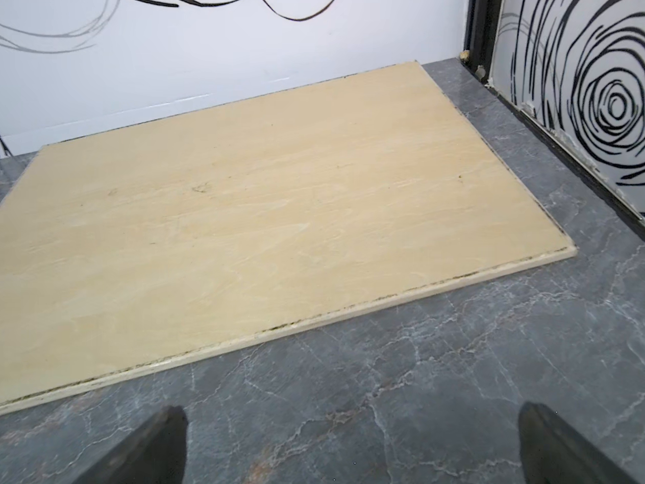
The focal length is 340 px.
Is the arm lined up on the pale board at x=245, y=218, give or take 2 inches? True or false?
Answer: False
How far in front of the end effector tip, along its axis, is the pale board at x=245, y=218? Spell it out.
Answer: Seven inches
